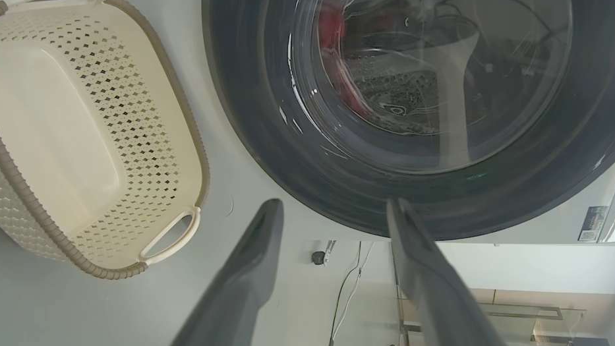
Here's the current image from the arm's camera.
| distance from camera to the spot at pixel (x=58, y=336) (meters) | 0.416 |
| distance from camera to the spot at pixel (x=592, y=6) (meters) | 0.264 |
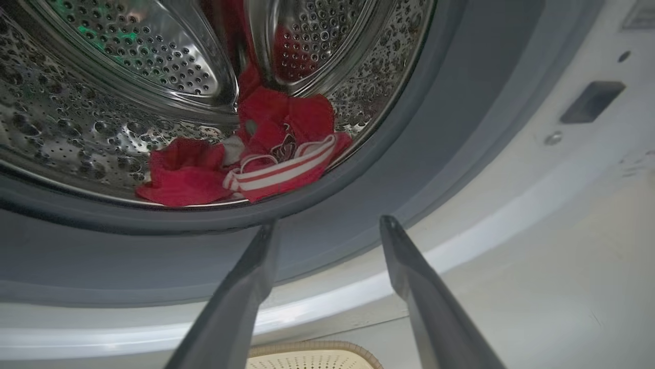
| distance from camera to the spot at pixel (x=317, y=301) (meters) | 0.212 |
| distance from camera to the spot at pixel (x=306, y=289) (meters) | 0.207 |
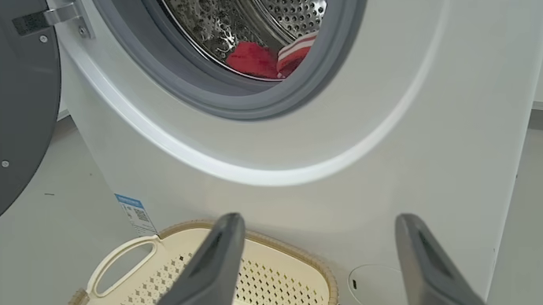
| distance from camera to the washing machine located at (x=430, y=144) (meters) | 0.325 |
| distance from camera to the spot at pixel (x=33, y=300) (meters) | 0.652 |
